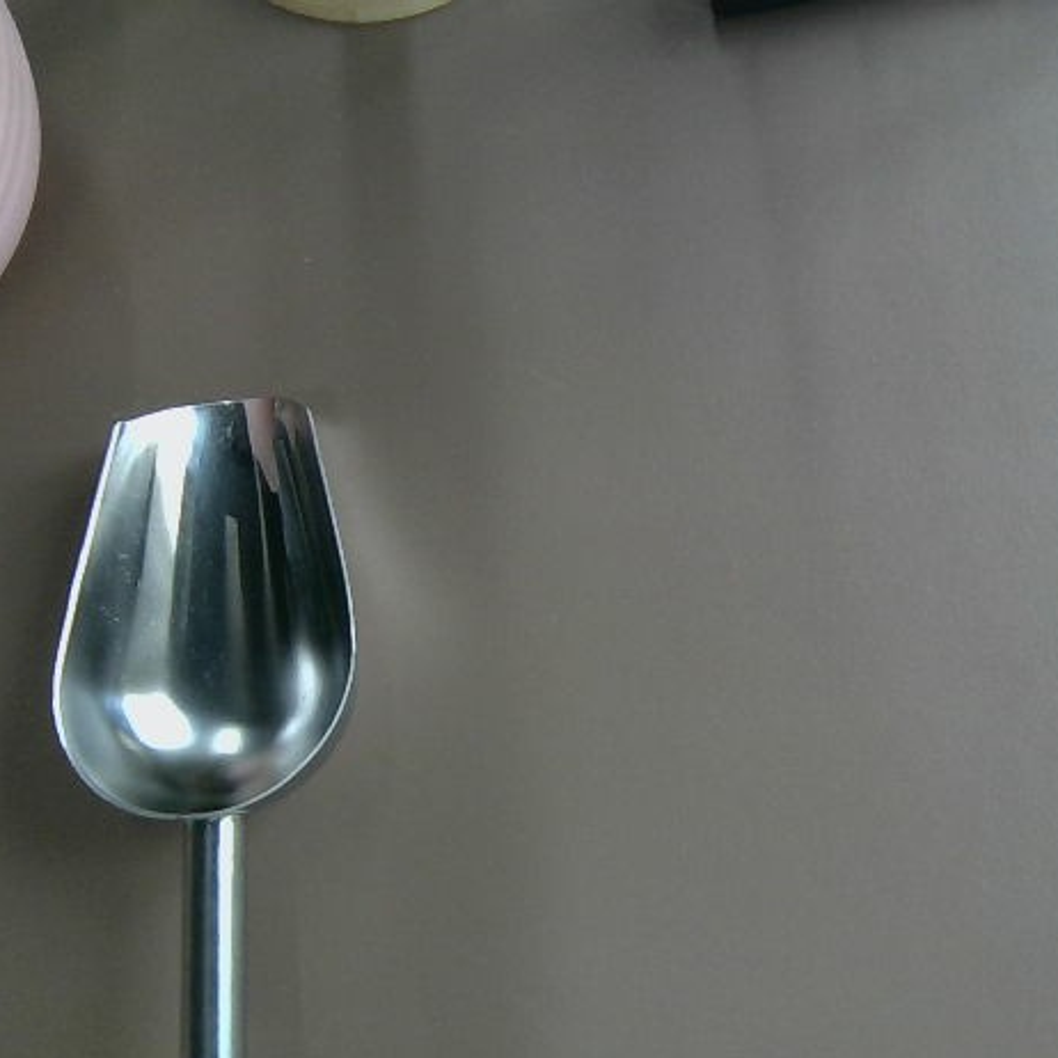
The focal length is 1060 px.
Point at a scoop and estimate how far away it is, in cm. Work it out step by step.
Position in the image: (209, 608)
Edge pixels: (53, 710), (308, 765)
Apparent span = sqrt((308 - 53)^2 + (765 - 710)^2) = 261 px
Physical span ≈ 8.3 cm
Distance from the camera = focal length * physical span / apparent span = 1060 * 8.3 / 261 = 33.7 cm
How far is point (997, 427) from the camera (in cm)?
38.1
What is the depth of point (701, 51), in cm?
39.8
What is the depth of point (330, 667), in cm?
35.9
